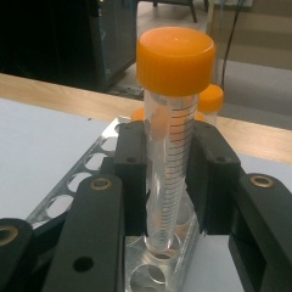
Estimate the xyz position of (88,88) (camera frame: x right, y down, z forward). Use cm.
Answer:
(-34.4, -34.5, 158.1)

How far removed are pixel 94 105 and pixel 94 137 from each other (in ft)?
0.38

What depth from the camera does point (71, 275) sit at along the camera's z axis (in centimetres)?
4.6

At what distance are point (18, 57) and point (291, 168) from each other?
1517mm

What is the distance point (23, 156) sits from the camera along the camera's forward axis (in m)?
0.32

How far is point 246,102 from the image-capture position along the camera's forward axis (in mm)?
1716

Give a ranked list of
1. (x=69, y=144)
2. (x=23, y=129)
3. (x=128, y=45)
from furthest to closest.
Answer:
(x=128, y=45) → (x=23, y=129) → (x=69, y=144)

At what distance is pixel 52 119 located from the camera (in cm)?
38.2

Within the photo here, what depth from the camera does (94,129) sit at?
0.36 m

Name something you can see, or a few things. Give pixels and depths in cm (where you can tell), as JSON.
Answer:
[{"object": "metal tube rack", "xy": [61, 189], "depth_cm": 18.5}, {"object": "orange cap", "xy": [175, 66]}]

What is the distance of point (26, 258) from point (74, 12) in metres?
1.47

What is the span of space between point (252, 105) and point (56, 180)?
64.15 inches

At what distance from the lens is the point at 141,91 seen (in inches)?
72.25

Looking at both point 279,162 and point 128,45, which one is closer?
point 279,162

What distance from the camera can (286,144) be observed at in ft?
1.18

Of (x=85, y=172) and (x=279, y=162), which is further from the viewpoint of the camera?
(x=279, y=162)

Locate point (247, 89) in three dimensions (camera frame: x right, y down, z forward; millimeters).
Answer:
(718, -400, 1862)

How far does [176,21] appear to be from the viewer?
10.466 feet
